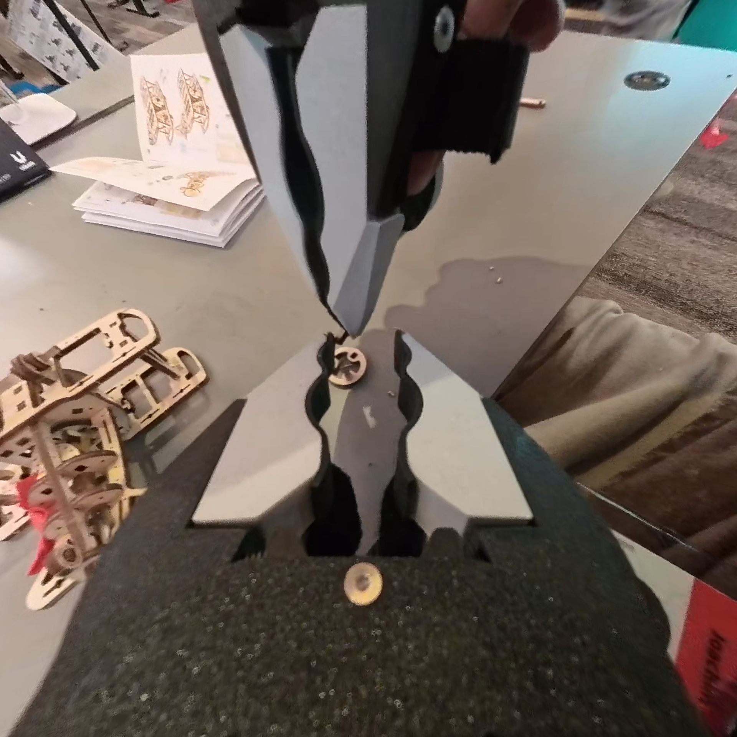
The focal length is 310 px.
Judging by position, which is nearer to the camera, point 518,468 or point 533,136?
point 518,468

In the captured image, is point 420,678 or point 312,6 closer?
point 420,678

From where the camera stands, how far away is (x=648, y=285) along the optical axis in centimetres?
92.2

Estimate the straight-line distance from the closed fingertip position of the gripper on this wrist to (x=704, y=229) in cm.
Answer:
142.3

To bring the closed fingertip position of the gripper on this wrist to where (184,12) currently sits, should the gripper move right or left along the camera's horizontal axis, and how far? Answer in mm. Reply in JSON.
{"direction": "left", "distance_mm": 1565}

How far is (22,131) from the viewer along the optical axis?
1.313ft

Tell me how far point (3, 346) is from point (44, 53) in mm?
2361

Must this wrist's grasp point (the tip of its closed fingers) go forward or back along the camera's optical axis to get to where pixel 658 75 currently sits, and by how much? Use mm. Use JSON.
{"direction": "forward", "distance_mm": 127}

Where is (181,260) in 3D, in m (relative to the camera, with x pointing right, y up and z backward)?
(-0.150, 0.086, -0.248)

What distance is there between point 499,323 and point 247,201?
0.224 m

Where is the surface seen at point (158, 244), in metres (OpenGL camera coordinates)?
(-0.178, 0.105, -0.262)

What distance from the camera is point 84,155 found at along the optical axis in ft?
1.171

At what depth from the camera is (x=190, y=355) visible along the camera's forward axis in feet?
0.664

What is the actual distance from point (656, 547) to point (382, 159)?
193 mm

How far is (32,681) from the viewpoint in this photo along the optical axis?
132mm

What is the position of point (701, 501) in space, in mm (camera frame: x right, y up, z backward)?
(152, -61, -141)

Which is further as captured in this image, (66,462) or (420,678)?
(66,462)

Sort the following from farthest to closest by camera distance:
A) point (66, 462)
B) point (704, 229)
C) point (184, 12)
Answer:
1. point (184, 12)
2. point (704, 229)
3. point (66, 462)

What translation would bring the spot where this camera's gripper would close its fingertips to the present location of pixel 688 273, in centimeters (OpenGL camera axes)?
(95.2, 26.7, -76.7)

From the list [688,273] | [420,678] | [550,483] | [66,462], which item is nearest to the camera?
[420,678]

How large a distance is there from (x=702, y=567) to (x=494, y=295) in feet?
0.518

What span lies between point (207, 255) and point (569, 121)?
1.065 feet

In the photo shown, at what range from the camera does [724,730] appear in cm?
10.5

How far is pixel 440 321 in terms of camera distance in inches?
7.49

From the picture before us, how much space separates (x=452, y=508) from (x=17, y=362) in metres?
0.188

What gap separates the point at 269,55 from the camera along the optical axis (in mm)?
83

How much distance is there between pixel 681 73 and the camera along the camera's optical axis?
0.276 m
